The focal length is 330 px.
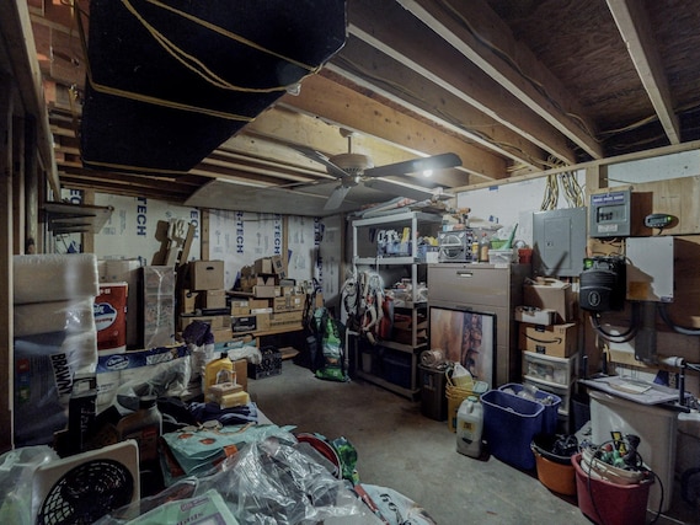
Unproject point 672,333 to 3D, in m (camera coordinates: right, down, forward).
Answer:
(2.32, 0.51, 2.26)

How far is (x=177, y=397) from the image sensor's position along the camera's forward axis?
1909mm

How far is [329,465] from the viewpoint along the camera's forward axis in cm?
120

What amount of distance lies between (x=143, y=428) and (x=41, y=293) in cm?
73

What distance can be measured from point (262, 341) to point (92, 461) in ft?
14.3

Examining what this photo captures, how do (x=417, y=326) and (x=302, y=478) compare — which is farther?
(x=417, y=326)

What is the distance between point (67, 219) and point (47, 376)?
208cm

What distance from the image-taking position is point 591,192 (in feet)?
8.84

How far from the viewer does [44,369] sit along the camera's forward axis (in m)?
1.42

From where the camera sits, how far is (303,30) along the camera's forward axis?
78cm

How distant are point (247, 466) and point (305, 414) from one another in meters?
2.31

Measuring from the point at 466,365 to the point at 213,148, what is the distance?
282 centimetres

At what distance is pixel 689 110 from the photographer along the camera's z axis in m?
2.20

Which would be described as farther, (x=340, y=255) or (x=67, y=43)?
(x=340, y=255)

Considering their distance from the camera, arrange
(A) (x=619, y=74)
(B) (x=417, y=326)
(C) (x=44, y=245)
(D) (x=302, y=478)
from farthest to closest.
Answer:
(B) (x=417, y=326), (C) (x=44, y=245), (A) (x=619, y=74), (D) (x=302, y=478)

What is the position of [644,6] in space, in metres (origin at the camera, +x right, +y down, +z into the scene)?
(1.25, -1.08, 1.34)

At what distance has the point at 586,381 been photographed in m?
2.05

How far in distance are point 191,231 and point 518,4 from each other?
440 cm

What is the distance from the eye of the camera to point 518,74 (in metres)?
1.62

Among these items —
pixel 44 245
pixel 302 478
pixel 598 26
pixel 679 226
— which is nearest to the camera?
pixel 302 478

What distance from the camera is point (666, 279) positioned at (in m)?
2.18

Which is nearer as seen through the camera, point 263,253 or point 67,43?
point 67,43

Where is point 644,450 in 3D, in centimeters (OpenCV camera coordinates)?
(176, 112, 188)
